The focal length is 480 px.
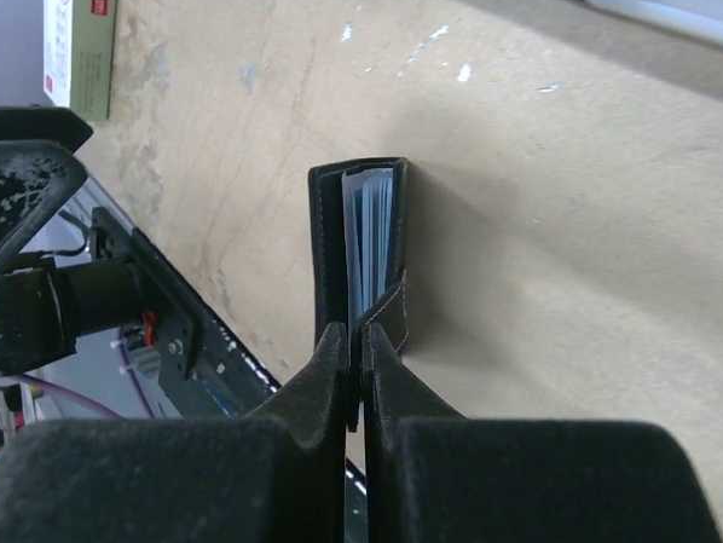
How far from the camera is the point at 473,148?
0.664ft

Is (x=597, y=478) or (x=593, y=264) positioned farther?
(x=593, y=264)

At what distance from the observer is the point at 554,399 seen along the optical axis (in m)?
0.20

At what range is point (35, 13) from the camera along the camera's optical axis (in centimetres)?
50.0

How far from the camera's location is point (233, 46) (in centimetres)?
29.5

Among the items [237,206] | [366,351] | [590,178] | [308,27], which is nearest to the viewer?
[366,351]

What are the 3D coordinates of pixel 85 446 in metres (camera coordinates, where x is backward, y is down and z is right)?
(-0.033, 0.012, -0.019)

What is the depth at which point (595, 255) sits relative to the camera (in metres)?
0.18

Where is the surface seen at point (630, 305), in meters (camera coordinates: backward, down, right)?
(-0.173, 0.012, 0.098)

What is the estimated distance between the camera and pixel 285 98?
0.898ft

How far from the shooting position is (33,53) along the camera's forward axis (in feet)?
1.71

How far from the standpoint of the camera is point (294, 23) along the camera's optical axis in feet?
0.84

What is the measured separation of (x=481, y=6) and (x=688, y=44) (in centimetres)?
7.6

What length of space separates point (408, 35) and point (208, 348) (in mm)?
287

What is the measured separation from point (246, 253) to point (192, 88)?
0.12 metres

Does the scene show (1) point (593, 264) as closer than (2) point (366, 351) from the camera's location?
No

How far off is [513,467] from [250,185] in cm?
30.1

